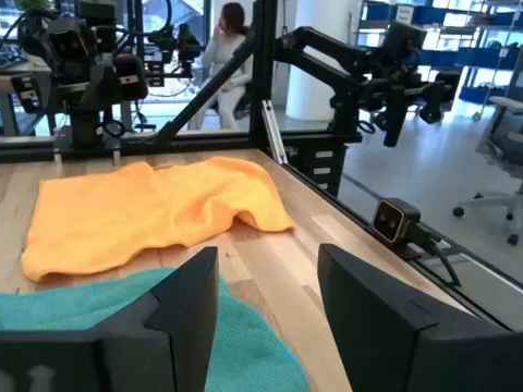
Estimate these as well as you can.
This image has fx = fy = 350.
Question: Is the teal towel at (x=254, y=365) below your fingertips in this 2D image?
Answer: yes

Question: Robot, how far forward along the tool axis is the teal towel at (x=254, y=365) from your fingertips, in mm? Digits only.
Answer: 110

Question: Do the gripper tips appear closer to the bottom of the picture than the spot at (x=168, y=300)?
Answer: no

